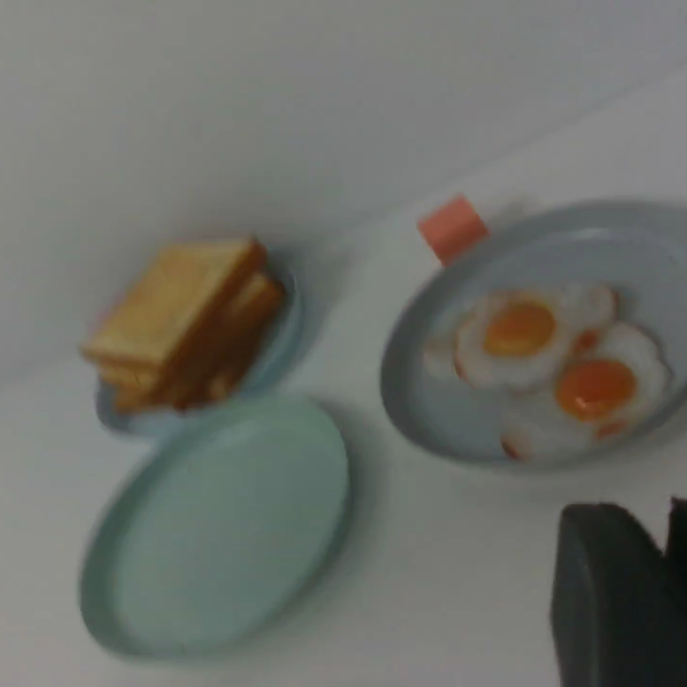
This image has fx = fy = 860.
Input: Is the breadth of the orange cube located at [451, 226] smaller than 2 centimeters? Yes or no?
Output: no
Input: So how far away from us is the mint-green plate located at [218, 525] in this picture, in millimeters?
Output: ~523 millimeters
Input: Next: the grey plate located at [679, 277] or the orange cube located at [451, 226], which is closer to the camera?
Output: the grey plate
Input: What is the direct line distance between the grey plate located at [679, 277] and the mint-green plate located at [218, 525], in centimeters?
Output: ~29.3 centimeters
